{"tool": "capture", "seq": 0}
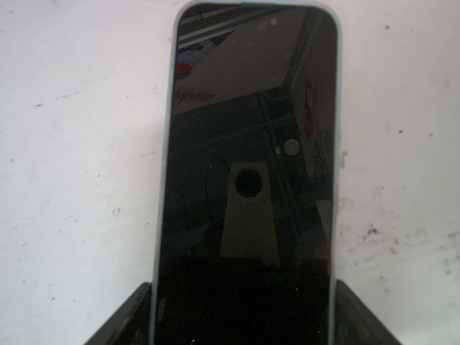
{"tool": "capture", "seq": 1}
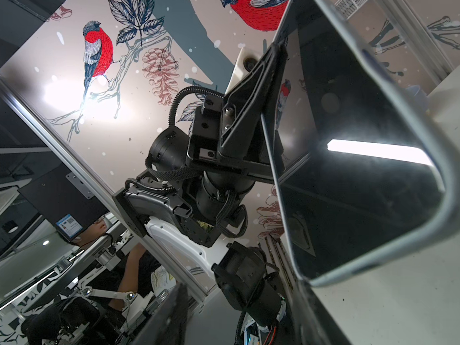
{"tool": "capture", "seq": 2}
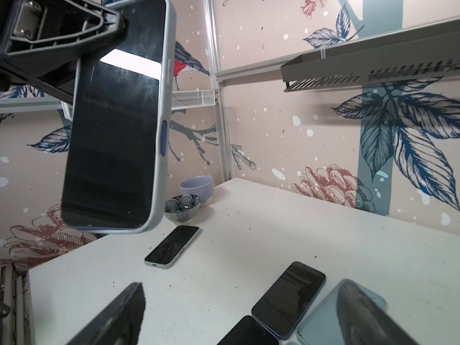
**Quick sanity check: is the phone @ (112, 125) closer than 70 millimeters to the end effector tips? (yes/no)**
no

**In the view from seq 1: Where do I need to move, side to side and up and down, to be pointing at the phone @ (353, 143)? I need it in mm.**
Move 38 millimeters right and 61 millimeters up.

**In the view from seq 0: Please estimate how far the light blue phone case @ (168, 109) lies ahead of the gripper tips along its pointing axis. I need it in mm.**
41 millimeters or so.

